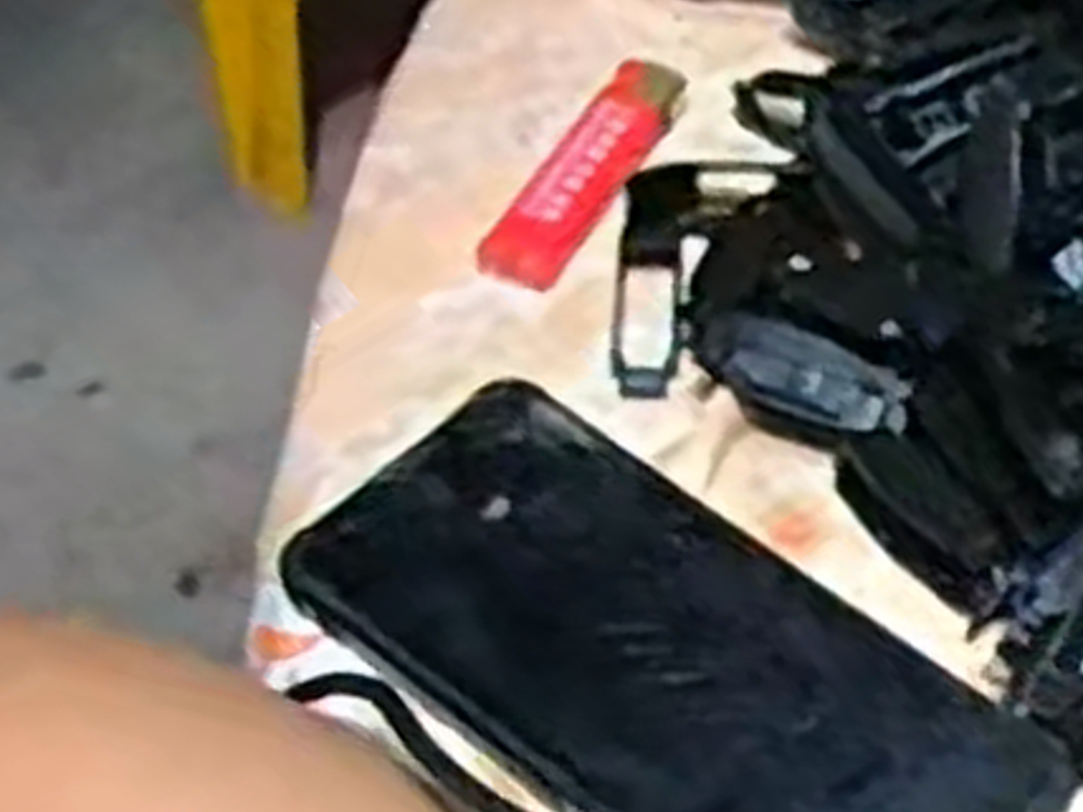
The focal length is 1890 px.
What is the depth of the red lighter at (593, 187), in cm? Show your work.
Edges: (668, 67), (504, 280)
Real size ~ 7.0 cm
Size in the image = sqrt((668 - 504)**2 + (280 - 67)**2) = 269 px
Depth = focal length * real size / size in the image = 1890 * 7.0 / 269 = 49.2 cm
